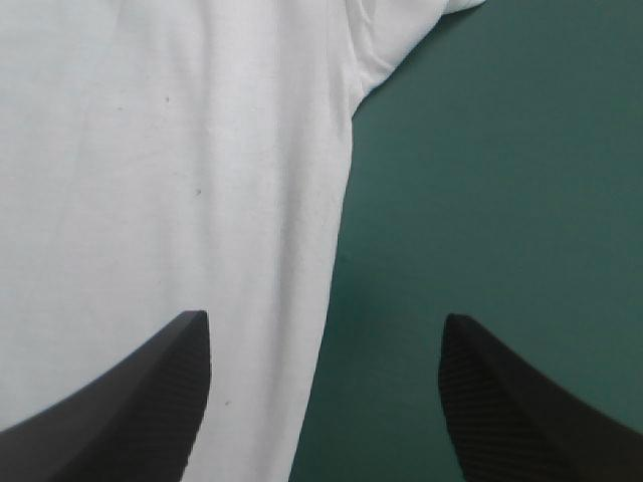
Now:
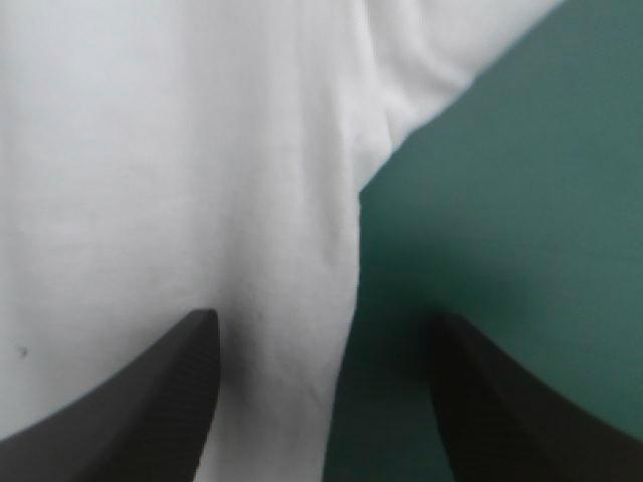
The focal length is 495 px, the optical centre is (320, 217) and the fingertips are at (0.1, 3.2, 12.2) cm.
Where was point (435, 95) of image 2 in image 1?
[380, 74]
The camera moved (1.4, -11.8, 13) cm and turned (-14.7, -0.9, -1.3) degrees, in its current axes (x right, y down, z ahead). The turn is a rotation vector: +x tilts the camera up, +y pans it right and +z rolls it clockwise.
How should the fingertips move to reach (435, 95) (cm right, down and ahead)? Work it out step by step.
Same point in image 1: (380, 74)
Lens distortion: small
Without the rotation = (380, 74) rotated by (14.7, 0.9, 1.3) degrees = (401, -77)
Shift in y = -77 - 95 = -172 px
Pixels from centre = -77 - 217 = -294 px
Depth = (focal length * move down - pixels from centre * move ahead) / shift = (495 * (-11.8) - (-294) * 13) / (-172) = (-5841 - (-3822)) / (-172) = -2019 / (-172) = 11.7 cm
Right of the camera = (x - centre x) * depth / focal length = (435 - 320) * 11.7 / 495 = 2.7 cm
Down from the camera = (y - centre y) * depth / focal length = (95 - 217) * 11.7 / 495 = -2.9 cm
Offset = (right, down, depth) - fingertips = (2.7, -2.9, 11.7) - (0.1, 3.2, 12.2) = (2.6, -6.1, -0.5) cm
Between the fingers? no
